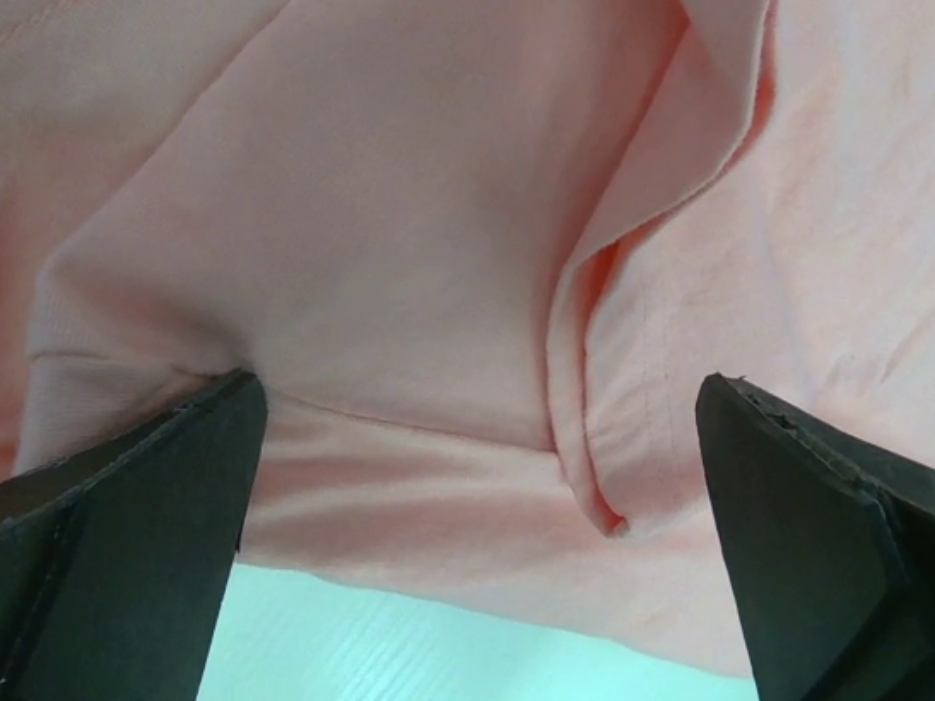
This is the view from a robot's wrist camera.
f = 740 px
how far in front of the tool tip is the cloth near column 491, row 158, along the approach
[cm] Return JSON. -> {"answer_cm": 3.6}
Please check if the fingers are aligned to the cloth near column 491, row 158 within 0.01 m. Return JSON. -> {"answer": false}
